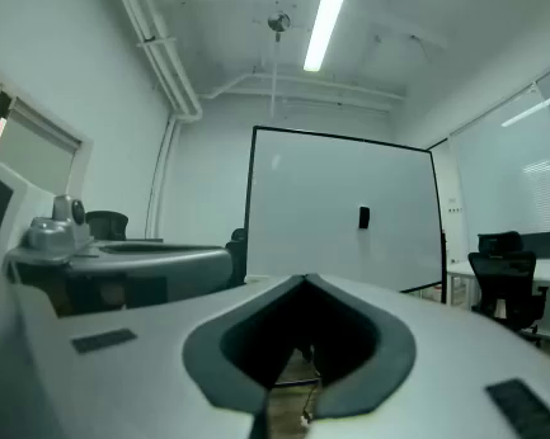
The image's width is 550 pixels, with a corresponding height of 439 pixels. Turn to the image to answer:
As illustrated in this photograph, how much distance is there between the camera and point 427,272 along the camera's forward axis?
92.8cm

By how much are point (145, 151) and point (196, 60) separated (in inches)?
60.04

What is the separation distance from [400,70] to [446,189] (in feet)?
6.415

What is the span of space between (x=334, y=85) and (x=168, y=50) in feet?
7.443

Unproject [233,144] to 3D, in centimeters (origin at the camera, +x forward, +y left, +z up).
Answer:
(266.1, 63.8, 108.8)

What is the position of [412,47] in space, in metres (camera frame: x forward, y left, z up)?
(1.522, -1.825, 2.269)

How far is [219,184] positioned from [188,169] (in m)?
0.515

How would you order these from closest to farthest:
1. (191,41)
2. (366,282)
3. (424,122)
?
(366,282) → (191,41) → (424,122)

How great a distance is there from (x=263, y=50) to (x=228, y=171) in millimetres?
1778

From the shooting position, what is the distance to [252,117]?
2.691 m

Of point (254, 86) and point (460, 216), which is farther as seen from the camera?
point (254, 86)

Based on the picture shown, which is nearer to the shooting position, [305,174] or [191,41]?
[305,174]

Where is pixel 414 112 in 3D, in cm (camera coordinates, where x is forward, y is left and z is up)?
(222.4, -219.8, 163.1)

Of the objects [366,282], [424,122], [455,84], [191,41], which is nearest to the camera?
[366,282]

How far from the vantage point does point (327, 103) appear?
106.57 inches

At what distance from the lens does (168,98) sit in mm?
2174

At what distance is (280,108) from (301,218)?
8.208ft

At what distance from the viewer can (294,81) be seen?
2461 millimetres

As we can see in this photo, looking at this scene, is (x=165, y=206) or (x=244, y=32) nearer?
(x=244, y=32)

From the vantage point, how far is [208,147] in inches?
104.02

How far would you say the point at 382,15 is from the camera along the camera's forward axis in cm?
115.7

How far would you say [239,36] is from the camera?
1.765 m

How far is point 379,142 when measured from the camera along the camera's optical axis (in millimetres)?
954
